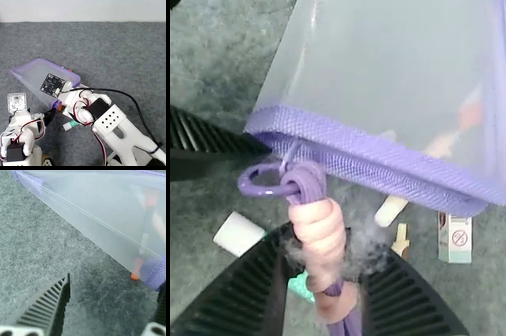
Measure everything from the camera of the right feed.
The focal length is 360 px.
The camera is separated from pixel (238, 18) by 9.1in.
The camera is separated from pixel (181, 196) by 8.4in.
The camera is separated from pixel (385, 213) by 9.0in.
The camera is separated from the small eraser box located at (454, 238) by 8.9in.
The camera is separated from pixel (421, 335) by 3.2in.
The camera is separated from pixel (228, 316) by 3.4in.
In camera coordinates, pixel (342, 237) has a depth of 4.5in.
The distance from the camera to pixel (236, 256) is 8.5in.
